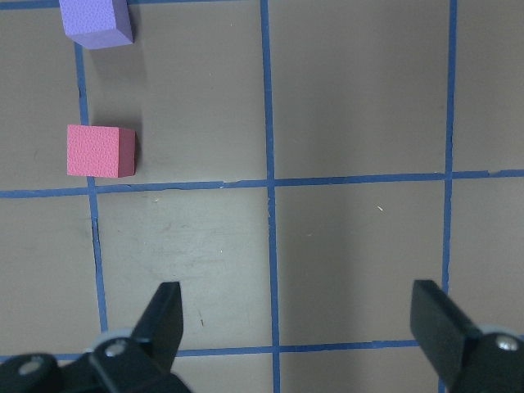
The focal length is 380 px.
To line the gripper up with the purple block located at column 93, row 20, it needs to move 21.4 cm to the left.
Relative to the end effector, the pinkish-red block located at column 101, row 151 falls on the left.
To be level with the purple block located at column 93, row 20, the gripper must still advance 30.3 cm.
